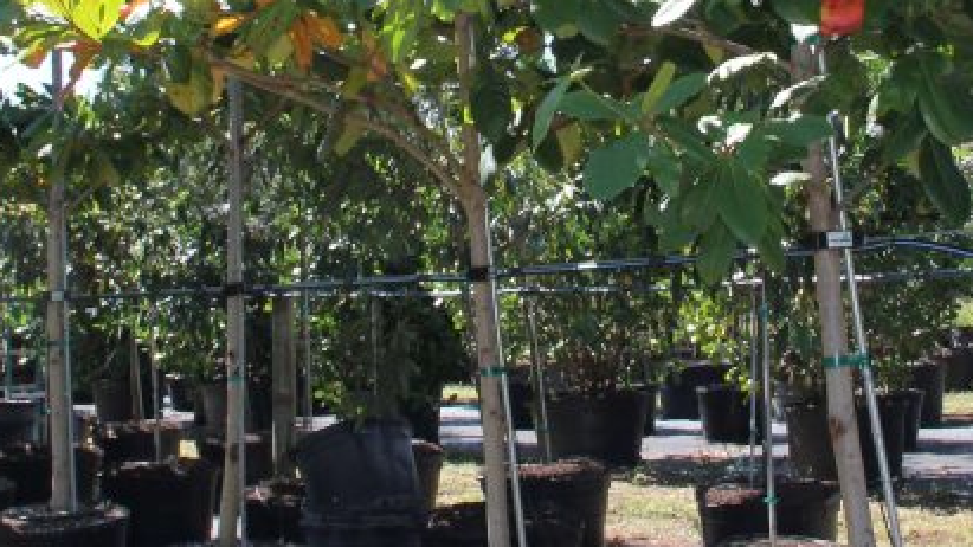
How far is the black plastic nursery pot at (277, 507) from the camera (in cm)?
887.5
